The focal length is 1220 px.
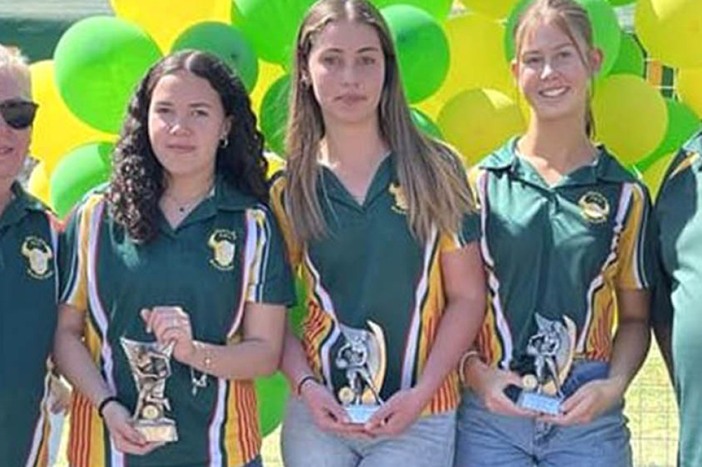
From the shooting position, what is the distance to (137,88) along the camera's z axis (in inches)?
107

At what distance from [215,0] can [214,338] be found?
1200mm

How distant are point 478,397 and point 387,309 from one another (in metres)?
0.31

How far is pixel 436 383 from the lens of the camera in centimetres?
267

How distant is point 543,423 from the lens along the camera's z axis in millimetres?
2705

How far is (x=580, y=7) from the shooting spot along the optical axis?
109 inches

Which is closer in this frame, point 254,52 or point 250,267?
point 250,267

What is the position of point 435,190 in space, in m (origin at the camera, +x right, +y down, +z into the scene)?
(0.19, -0.09, 2.69)

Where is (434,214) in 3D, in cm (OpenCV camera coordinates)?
(18, -4, 267)

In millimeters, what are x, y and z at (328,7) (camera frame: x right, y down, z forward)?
(-50, -500, 2713)

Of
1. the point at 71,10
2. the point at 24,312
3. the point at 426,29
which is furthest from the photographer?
the point at 71,10

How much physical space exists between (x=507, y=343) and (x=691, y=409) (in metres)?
0.43

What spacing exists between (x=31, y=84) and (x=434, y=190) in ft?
3.33

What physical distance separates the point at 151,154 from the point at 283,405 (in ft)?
2.95

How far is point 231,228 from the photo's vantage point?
8.67 ft

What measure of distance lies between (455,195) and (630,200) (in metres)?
0.40

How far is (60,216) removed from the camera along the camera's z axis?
3.32m

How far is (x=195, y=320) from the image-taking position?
2585 millimetres

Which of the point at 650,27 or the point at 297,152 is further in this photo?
the point at 650,27

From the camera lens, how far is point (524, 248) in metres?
2.70

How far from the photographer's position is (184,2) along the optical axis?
332cm

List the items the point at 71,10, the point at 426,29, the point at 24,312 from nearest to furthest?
1. the point at 24,312
2. the point at 426,29
3. the point at 71,10

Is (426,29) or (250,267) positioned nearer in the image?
(250,267)
